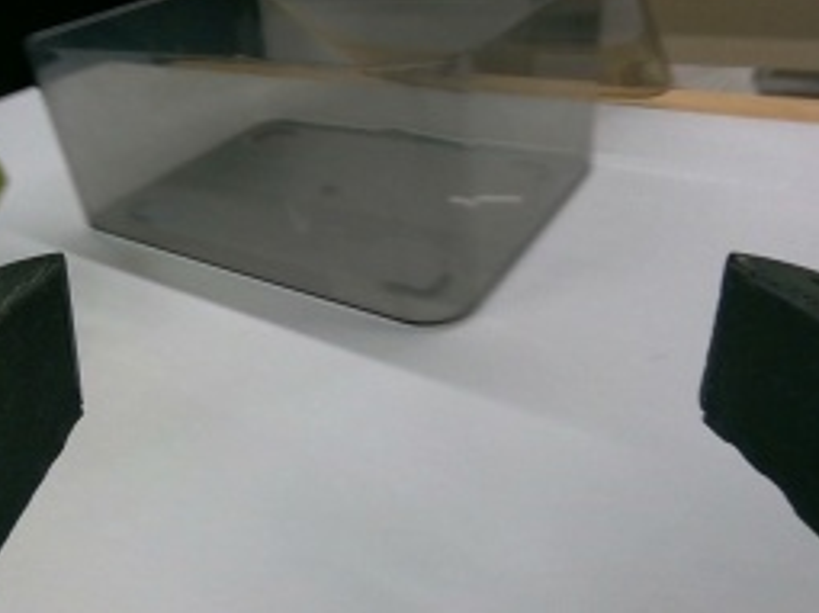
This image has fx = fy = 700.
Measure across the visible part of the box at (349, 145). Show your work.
Physical size ≈ 24.8 cm
Edges: (69, 162), (592, 131)
Size in the image = sqrt((592 - 69)^2 + (162 - 131)^2) = 524 px
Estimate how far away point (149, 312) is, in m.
0.29
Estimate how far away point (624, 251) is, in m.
0.28
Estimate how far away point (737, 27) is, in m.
1.26
